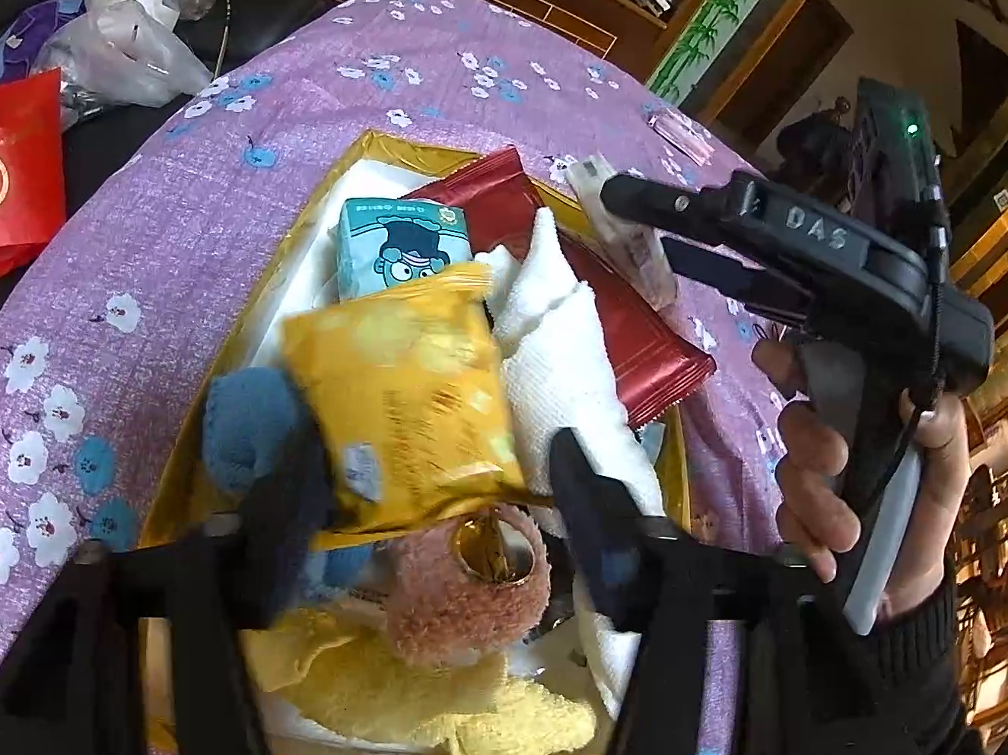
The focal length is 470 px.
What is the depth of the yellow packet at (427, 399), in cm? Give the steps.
True size ≈ 5.0 cm
Endpoints: (318, 420), (500, 386)
Apparent size = √((500 − 318)² + (420 − 386)²) = 185 px
Depth = focal length × true size ÷ apparent size = 470 × 5.0 ÷ 185 = 12.7 cm
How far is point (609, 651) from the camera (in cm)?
11.4
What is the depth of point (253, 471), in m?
0.115
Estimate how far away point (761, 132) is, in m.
3.383
